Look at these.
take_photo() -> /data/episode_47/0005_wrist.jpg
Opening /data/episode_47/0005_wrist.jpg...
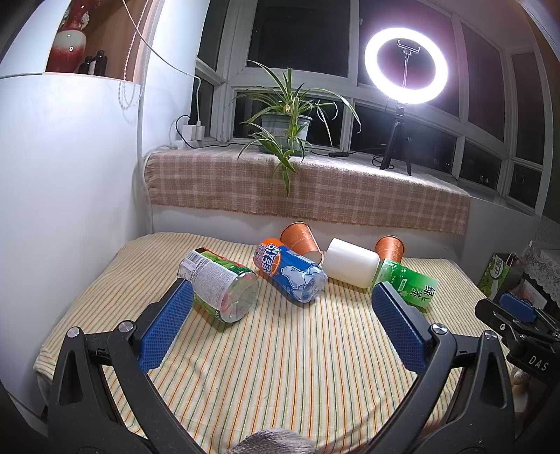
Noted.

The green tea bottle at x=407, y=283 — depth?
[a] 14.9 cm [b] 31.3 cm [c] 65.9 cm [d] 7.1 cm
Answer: b
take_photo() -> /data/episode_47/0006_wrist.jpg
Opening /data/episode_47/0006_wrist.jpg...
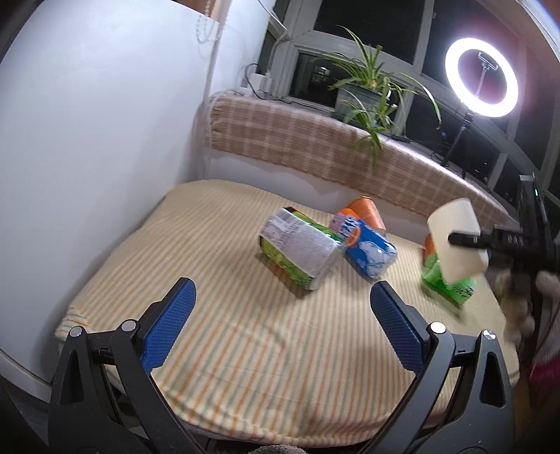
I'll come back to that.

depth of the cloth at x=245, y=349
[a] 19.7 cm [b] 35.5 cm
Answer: a
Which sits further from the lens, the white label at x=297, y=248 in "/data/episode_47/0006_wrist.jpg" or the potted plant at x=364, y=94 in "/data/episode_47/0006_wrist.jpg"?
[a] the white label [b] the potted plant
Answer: b
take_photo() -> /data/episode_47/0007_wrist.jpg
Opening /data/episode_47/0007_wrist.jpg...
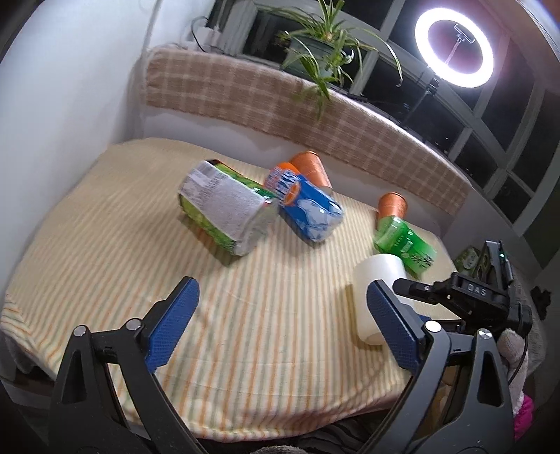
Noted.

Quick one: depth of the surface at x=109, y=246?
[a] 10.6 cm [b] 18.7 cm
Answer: b
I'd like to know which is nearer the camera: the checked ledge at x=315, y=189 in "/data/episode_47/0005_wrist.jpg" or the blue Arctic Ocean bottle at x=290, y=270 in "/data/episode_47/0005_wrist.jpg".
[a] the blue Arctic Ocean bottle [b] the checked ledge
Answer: a
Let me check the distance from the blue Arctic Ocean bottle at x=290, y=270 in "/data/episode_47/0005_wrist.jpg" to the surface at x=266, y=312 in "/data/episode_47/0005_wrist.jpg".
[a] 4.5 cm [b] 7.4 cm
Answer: b
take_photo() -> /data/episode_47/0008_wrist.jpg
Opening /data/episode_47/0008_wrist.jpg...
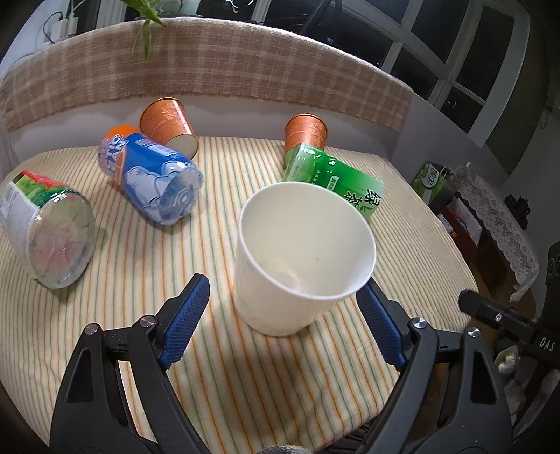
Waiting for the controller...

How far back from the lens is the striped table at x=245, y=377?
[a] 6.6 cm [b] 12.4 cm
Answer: b
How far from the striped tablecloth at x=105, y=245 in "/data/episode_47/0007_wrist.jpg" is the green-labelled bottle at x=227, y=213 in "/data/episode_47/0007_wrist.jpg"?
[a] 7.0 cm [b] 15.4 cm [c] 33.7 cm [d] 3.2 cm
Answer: b
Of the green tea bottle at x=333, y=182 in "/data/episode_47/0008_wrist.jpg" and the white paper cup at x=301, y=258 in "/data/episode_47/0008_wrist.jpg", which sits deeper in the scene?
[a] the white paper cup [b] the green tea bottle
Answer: b
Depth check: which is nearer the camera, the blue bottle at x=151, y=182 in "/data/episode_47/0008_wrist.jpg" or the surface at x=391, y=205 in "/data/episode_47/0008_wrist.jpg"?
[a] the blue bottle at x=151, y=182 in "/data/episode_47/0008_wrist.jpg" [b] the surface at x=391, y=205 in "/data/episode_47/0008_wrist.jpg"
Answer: a
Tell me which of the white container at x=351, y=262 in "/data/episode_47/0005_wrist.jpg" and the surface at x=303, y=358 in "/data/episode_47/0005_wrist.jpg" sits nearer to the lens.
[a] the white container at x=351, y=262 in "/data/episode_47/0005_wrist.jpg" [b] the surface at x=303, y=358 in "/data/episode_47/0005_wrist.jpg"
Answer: b
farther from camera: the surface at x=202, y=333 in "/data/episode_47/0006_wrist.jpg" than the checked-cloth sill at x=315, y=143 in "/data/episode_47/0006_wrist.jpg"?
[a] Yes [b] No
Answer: b
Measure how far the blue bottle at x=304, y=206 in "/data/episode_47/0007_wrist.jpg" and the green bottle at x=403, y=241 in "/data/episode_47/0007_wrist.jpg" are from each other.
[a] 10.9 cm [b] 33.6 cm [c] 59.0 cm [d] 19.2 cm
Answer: d
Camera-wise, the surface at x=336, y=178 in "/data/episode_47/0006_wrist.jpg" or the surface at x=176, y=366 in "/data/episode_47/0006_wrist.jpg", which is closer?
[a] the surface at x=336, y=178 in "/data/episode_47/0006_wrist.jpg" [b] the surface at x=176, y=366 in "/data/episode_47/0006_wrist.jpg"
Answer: b
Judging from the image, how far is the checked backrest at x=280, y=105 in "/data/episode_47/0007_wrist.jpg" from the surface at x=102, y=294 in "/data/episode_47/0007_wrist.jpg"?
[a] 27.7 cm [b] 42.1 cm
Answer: b
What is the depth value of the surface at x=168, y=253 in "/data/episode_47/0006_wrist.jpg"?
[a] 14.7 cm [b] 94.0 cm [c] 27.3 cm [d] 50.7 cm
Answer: c
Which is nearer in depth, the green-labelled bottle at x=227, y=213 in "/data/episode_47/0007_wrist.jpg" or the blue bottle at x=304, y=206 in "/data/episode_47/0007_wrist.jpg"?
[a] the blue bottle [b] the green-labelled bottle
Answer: b
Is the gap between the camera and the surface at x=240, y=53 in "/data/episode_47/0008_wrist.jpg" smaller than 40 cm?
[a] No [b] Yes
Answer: b
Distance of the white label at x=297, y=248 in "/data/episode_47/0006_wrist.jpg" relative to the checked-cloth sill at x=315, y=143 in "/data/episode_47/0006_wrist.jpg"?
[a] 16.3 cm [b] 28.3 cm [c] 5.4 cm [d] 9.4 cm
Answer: b
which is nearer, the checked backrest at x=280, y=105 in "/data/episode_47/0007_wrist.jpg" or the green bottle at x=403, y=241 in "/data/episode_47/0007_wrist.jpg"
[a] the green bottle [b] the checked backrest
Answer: a
